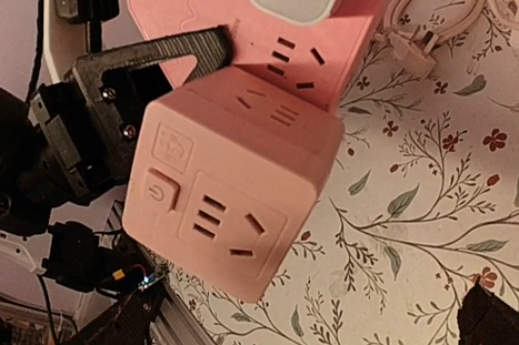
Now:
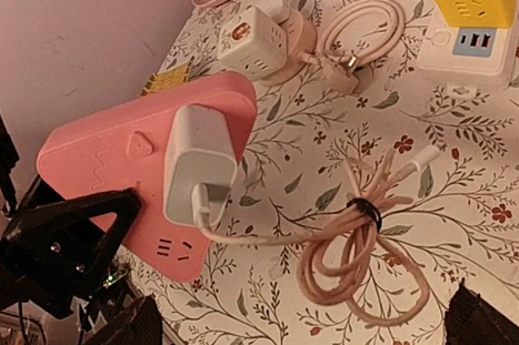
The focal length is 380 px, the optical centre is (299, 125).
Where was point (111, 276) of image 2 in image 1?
[147, 278]
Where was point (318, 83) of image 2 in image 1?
[385, 64]
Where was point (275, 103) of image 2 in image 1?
hidden
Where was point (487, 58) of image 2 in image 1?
out of view
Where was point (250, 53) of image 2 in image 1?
hidden
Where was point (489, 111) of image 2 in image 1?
out of view
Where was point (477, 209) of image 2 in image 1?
out of view
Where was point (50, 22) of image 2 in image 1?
hidden
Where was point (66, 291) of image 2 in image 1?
moved
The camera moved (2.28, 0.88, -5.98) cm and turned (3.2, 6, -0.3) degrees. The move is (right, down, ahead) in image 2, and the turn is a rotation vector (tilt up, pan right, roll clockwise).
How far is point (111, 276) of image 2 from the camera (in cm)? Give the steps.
Match in image 1: (147, 278)
Lens distortion: too large to triangulate
Depth ≈ 48.0 cm
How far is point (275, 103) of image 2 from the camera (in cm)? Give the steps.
Match in image 1: hidden, so can't triangulate
Depth ≈ 44.5 cm
